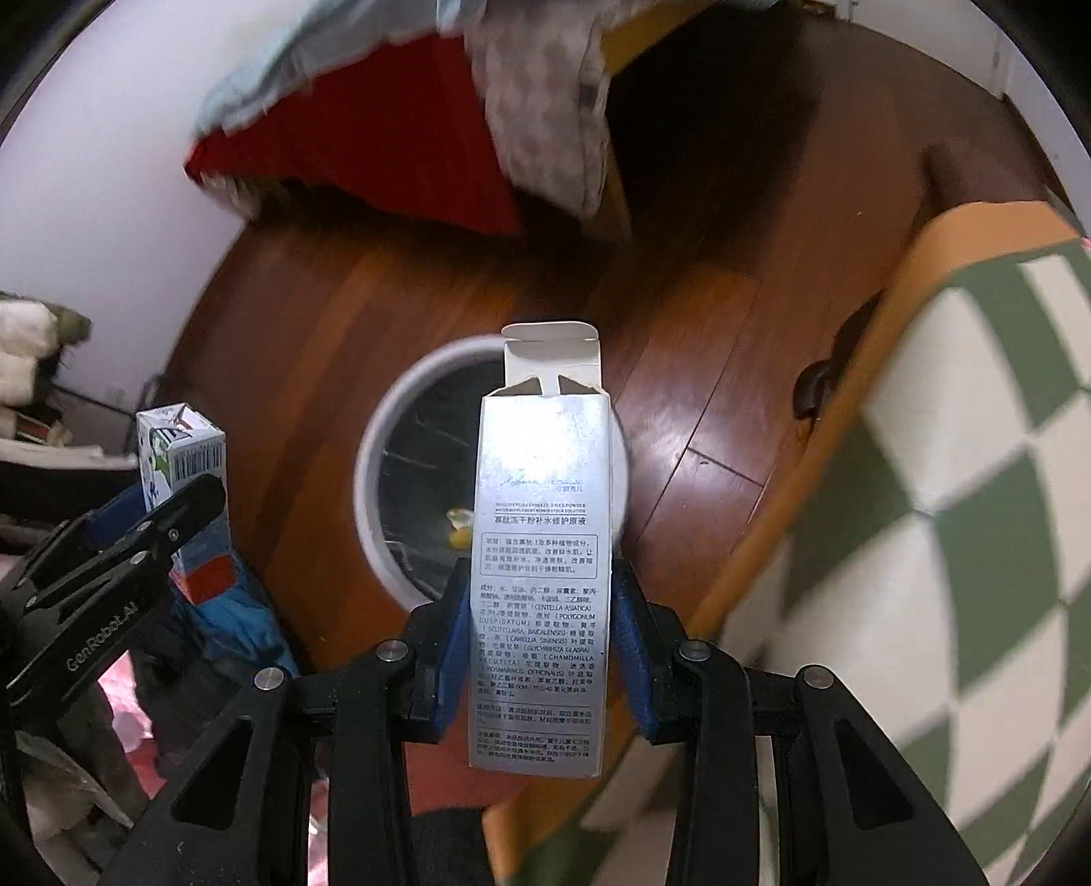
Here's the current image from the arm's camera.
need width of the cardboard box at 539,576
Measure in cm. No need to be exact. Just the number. 4
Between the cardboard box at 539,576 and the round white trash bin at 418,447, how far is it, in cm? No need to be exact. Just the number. 34
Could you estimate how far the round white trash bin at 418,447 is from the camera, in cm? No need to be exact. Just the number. 42
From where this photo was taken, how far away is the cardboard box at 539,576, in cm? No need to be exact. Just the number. 11
